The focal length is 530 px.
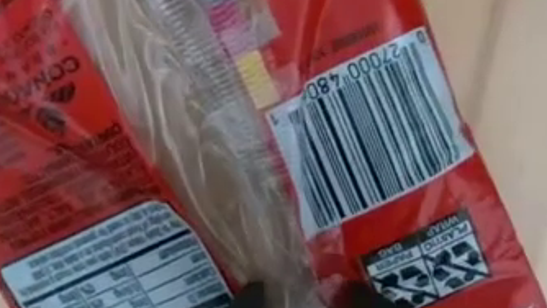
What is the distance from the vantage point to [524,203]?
4.64 inches

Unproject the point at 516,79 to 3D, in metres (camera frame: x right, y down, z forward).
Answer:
(0.051, -0.015, 0.116)

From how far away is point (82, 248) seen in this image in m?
0.090

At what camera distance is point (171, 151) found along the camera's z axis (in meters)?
0.092

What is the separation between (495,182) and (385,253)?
0.036 meters

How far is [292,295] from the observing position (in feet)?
0.316

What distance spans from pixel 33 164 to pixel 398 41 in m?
0.066

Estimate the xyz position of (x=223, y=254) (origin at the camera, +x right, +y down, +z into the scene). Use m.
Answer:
(-0.009, 0.018, 0.094)

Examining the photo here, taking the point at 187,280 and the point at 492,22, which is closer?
the point at 187,280

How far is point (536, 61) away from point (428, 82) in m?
0.035

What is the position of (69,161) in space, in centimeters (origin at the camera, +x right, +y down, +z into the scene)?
(-3.5, 0.1, 9.0)

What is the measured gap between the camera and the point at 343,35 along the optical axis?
0.093 m

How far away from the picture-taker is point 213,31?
0.090 meters

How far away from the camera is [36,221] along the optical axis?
0.090 m

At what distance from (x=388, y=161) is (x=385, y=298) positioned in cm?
2.4

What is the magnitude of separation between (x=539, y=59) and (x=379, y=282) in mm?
60

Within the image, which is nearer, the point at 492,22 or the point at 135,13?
the point at 135,13

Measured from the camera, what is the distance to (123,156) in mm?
91

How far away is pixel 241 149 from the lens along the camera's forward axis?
9.2cm

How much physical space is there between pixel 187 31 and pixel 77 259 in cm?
4.3
